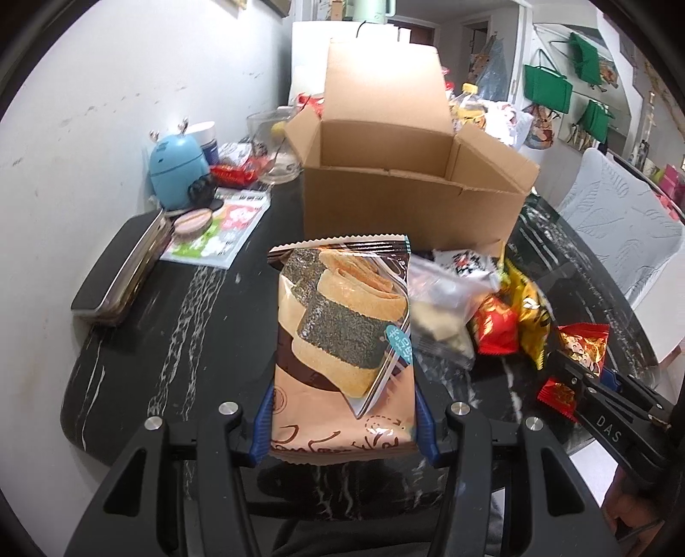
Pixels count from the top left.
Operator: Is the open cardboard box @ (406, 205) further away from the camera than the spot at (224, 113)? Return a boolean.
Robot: False
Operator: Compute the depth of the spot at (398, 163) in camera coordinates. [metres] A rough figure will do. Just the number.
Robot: 0.42
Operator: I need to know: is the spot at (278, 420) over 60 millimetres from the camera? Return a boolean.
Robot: True
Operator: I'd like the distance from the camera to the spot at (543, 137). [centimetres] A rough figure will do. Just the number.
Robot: 135
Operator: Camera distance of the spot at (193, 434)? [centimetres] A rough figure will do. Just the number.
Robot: 7
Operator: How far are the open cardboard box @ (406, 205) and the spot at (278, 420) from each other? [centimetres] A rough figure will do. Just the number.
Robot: 21
